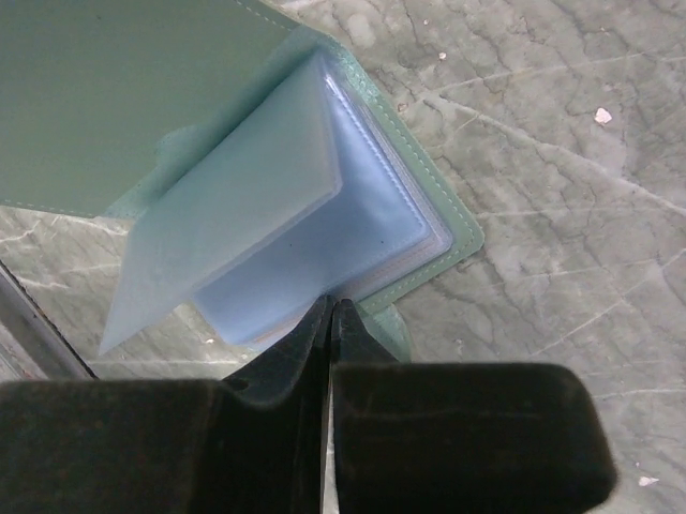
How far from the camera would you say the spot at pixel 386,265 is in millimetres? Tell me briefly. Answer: About 145 mm from the camera.
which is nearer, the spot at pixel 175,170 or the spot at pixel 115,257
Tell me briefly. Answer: the spot at pixel 175,170
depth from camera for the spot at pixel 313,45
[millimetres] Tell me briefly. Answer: Maybe 122 mm.
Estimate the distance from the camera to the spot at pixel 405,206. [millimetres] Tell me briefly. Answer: Estimated at 137 mm.
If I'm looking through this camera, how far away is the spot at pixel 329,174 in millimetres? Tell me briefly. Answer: The depth is 97 mm.
